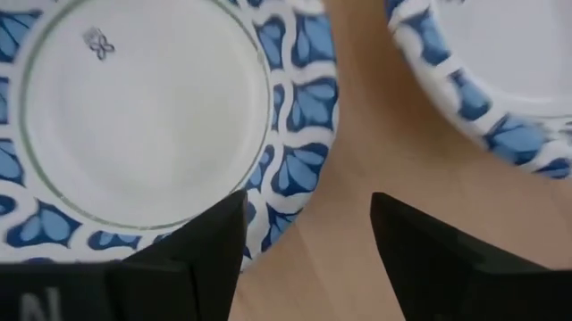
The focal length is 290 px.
Getting the TCP in line with the blue-and-white patterned paper bowl at (170,94) takes 7.2 centimeters to the left and 3.4 centimeters up.
